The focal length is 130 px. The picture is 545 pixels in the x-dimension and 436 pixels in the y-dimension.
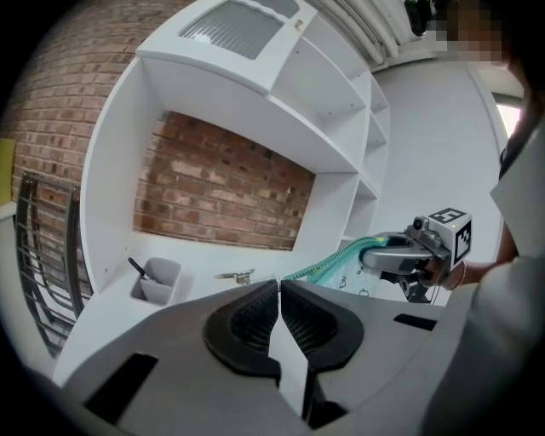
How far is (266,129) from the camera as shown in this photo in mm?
343

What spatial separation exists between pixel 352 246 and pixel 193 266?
48.9 cm

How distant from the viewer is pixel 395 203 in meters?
0.535

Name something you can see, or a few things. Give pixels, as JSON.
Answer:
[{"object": "teal zipper", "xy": [328, 261]}]

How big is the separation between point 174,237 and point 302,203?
2.151 feet

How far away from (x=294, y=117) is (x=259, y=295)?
34.0cm

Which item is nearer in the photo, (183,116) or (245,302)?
(245,302)

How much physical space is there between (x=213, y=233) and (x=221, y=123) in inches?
16.87

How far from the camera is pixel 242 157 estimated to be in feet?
1.672

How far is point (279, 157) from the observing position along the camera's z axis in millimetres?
593

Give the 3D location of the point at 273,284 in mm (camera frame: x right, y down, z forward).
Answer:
(-2, 57, 100)

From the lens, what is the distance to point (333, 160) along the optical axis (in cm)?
41.4

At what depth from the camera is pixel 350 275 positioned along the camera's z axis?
0.149m

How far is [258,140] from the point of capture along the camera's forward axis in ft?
1.435

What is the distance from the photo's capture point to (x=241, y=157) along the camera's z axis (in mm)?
508

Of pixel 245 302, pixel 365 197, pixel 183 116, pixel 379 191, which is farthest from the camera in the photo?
pixel 365 197

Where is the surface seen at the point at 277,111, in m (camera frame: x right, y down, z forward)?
(0.003, -0.244, 0.251)

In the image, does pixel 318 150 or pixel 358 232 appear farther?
pixel 358 232
